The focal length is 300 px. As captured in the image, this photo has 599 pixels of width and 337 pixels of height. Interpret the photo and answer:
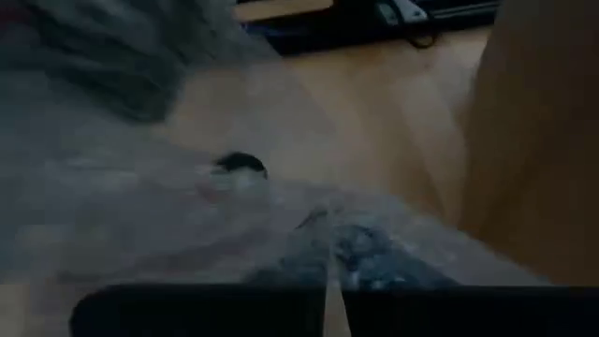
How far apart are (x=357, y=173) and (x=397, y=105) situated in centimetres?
9.3

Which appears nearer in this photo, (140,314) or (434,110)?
(140,314)

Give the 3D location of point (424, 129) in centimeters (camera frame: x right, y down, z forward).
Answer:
(11.7, -3.8, 28.8)

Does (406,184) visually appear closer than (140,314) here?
No

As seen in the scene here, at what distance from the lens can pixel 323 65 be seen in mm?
351

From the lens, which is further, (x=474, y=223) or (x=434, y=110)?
(x=434, y=110)

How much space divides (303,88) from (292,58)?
0.175ft

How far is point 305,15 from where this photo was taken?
1.257ft

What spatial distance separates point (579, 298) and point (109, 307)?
53mm

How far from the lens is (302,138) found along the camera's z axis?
0.30m

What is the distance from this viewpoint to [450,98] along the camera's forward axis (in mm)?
307

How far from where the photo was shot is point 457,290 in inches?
1.40

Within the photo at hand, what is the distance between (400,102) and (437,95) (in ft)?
0.13

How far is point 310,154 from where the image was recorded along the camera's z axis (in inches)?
11.26

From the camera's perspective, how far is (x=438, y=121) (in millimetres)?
292

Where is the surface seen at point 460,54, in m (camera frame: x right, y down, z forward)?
(0.181, -0.131, 0.344)

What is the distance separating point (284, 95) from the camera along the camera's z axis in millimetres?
331

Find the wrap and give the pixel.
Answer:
(327,248)
